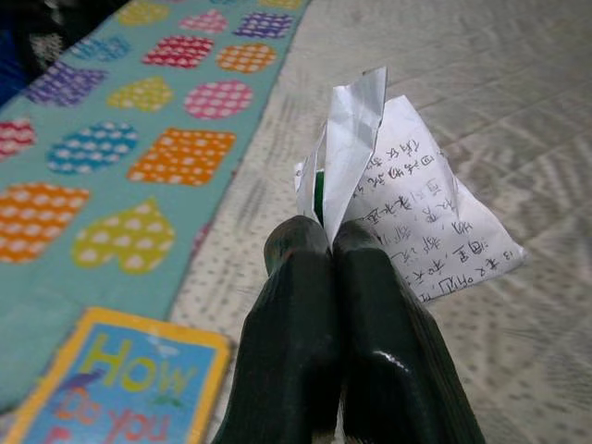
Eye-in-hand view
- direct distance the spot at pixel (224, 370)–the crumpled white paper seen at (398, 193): 30.5 cm.
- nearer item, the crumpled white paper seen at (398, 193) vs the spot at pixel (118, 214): The crumpled white paper seen at (398, 193).
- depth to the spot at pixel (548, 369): 36.1 cm.
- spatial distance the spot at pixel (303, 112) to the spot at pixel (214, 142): 17.0 cm.
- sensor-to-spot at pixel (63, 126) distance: 66.0 cm.
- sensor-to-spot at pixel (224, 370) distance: 36.1 cm.
